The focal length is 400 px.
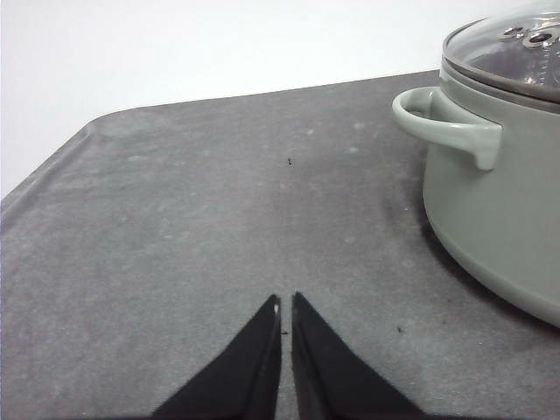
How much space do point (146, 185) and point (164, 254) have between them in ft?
0.488

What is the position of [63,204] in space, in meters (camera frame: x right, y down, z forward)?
(-0.258, -0.006, 0.452)

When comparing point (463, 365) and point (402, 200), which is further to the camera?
point (402, 200)

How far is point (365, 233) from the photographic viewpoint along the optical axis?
13.42 inches

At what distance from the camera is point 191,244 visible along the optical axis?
35.8 cm

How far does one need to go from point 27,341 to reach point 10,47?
0.613 m

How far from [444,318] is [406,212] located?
0.123 meters

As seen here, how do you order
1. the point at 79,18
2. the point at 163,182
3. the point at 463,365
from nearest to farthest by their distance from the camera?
the point at 463,365, the point at 163,182, the point at 79,18

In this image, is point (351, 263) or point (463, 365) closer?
point (463, 365)

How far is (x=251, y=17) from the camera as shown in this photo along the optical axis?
26.21 inches

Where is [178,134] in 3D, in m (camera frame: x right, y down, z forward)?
(-0.171, -0.115, 0.607)

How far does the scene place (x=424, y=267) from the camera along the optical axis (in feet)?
0.978

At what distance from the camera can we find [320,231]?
1.152ft

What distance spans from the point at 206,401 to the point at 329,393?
23 mm

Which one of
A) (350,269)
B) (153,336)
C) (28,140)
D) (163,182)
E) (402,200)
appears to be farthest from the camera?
(28,140)

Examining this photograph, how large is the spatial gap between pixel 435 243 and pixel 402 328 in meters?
0.092

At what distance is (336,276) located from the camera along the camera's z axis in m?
0.301

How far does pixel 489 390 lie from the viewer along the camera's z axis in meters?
0.214

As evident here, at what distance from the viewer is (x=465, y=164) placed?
0.225 meters

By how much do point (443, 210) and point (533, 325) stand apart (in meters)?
0.087

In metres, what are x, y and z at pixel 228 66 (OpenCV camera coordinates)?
(-0.111, -0.252, 0.705)

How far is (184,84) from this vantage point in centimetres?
71.9

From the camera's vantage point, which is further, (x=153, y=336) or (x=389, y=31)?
(x=389, y=31)
